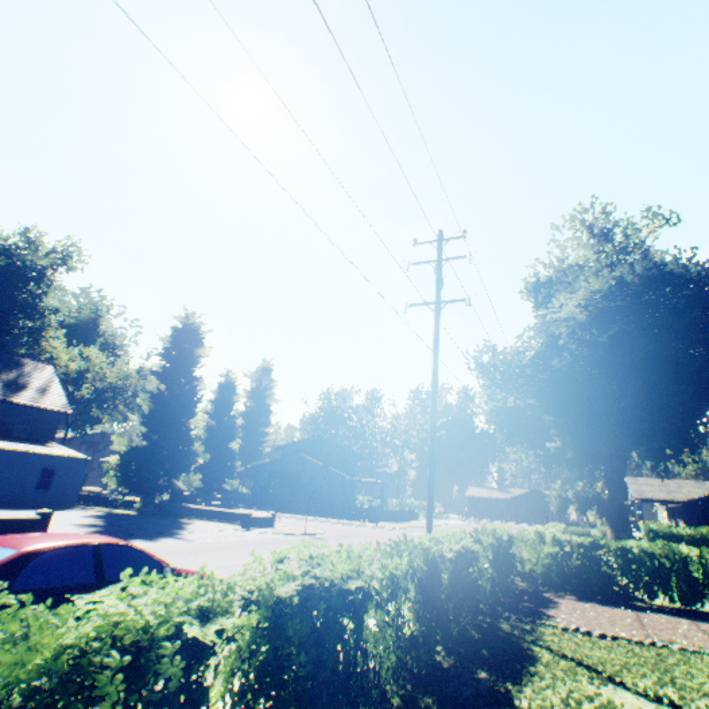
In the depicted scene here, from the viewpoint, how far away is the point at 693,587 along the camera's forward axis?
13351mm

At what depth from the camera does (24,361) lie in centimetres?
3963

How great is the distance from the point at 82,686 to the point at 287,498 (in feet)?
174

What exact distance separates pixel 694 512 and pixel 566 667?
151 ft

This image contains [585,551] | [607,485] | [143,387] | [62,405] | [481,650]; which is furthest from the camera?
[143,387]

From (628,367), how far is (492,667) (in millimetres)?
24778

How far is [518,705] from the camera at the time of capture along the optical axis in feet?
19.9

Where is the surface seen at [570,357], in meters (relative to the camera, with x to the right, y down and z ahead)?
(14.40, 0.16, 27.72)

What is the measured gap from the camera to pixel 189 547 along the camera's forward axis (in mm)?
18225

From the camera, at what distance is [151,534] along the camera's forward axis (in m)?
21.6

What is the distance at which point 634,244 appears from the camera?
1064 inches

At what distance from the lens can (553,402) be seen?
29.8m

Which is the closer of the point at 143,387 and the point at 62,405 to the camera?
the point at 62,405

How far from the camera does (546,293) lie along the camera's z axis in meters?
32.1

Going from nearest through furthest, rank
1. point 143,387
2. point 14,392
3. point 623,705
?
point 623,705, point 14,392, point 143,387

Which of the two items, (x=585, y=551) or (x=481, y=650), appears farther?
(x=585, y=551)

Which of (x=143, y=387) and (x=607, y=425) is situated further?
(x=143, y=387)

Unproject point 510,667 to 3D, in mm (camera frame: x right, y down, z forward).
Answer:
(2625, 5181, 7404)

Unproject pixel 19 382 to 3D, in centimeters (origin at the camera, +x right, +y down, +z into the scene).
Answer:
(-2676, 203, 3690)

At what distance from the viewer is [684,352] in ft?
94.9

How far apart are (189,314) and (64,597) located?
110ft

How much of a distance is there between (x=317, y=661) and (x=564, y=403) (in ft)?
85.3

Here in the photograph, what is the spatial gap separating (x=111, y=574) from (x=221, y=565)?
370 inches
